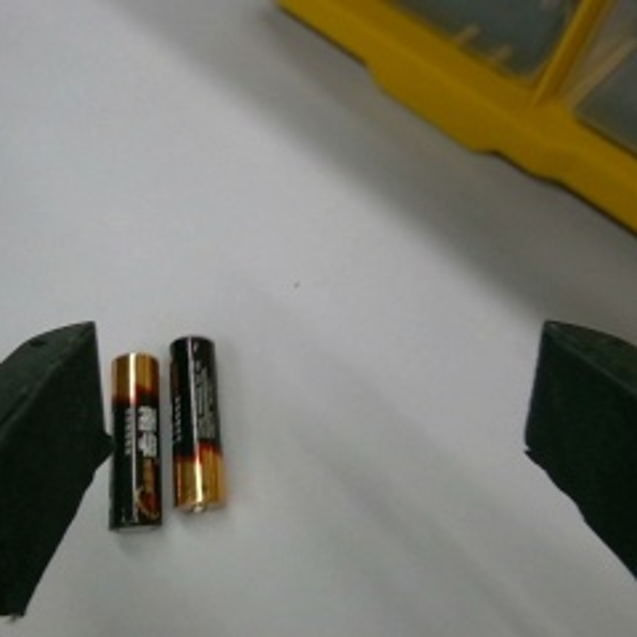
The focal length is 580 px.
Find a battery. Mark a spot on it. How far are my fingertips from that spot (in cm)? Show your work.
Where the fingertips would meet: at (312, 351), depth ≈ 11.2 cm
Battery: at (195, 439), depth ≈ 15.5 cm
Forward = object depth - fingertip depth = 15.5 - 11.2 = 4.3 cm
Right of the fingertips ≈ -2.8 cm
Down from the fingertips ≈ 2.6 cm
Distance = √(forward² + right² + down²) = √(4.3² + (-2.8)² + 2.6²) = 5.8 cm
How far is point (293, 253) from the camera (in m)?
0.197
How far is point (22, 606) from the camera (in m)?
0.069
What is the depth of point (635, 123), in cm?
17.9
